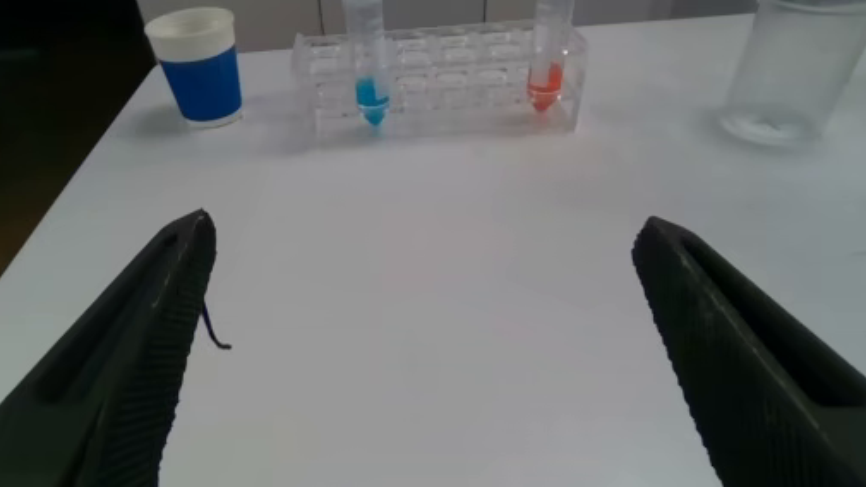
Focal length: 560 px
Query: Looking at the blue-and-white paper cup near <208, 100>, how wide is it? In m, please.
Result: about 0.065 meters
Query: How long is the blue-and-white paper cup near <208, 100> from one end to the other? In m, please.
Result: about 0.109 meters
